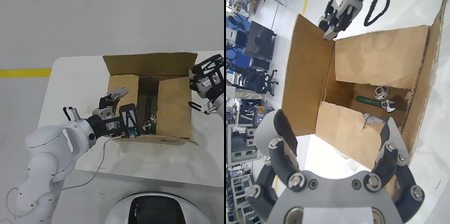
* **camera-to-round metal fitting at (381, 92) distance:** 0.337 m
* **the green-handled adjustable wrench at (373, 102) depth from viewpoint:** 0.355 m
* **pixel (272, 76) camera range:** 2.501 m
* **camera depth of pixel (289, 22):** 2.247 m
